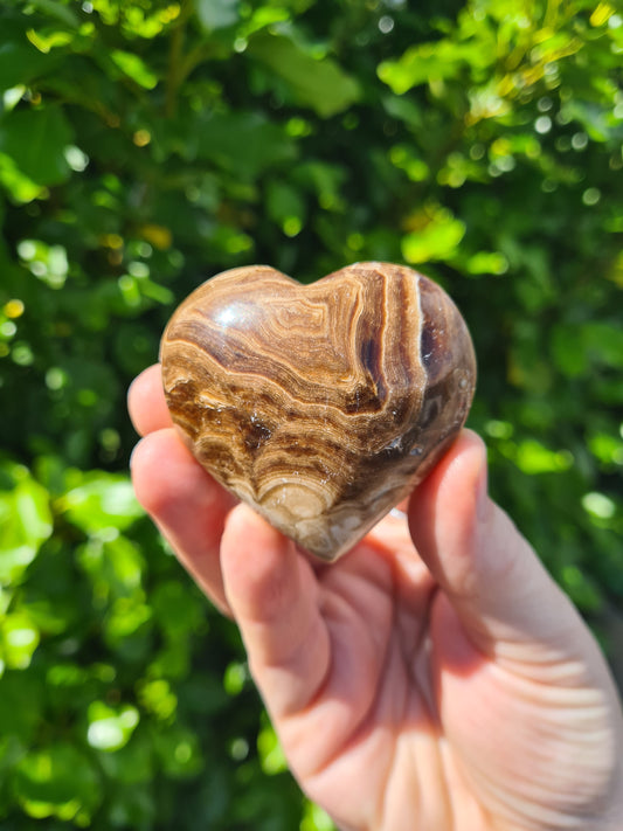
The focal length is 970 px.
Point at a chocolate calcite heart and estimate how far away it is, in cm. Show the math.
Location: (319, 392)
Edges: (165, 385), (471, 399)
Span in the image = sqrt((471 - 165)^2 + (399 - 385)^2) = 306 px
Real span: about 6.5 cm
Depth = focal length * real span / span in the image = 970 * 6.5 / 306 = 20.6 cm
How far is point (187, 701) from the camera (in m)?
0.278
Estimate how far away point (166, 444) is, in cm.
21.9
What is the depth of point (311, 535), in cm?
21.6
